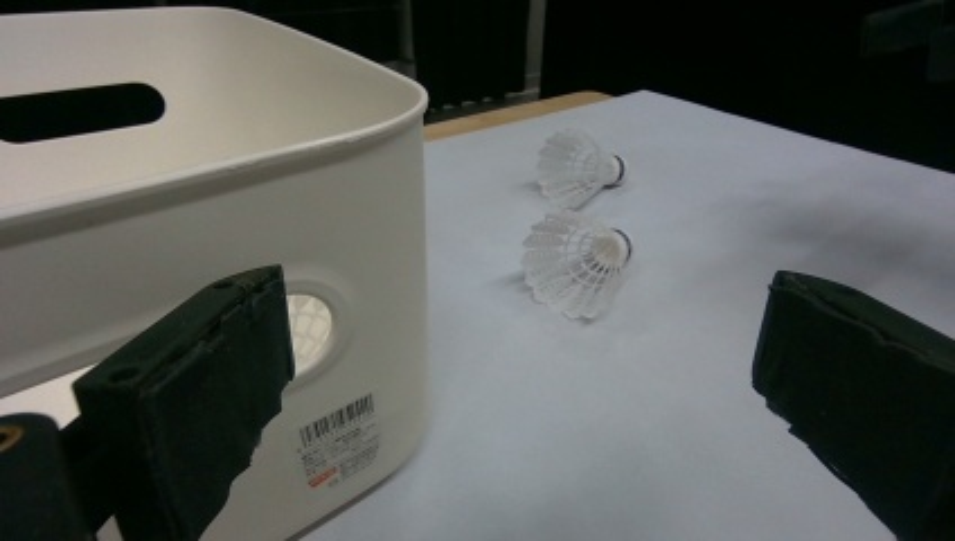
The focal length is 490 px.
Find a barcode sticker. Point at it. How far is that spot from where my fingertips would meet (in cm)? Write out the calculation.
Where the fingertips would meet: pixel (519, 303), depth ≈ 11.4 cm
Barcode sticker: pixel (338, 436), depth ≈ 15.9 cm
Forward = object depth - fingertip depth = 15.9 - 11.4 = 4.5 cm
Right of the fingertips ≈ -5.5 cm
Down from the fingertips ≈ 4.6 cm
Straight-line distance = √(forward² + right² + down²) = √(4.5² + (-5.5)² + 4.6²) = 8.5 cm
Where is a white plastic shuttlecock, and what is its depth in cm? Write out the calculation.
Location: (577, 253)
Opposite edges: (553, 307), (591, 218)
Size in pixels = √((591 - 553)² + (307 - 218)²) = 97 px
Physical size ≈ 5.9 cm
Depth = focal length × physical size / size in pixels = 490 × 5.9 / 97 = 29.8 cm
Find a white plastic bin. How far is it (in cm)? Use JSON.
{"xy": [269, 172], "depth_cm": 10.6}
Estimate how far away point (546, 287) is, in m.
0.303
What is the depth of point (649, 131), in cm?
55.4
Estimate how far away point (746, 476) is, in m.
0.206
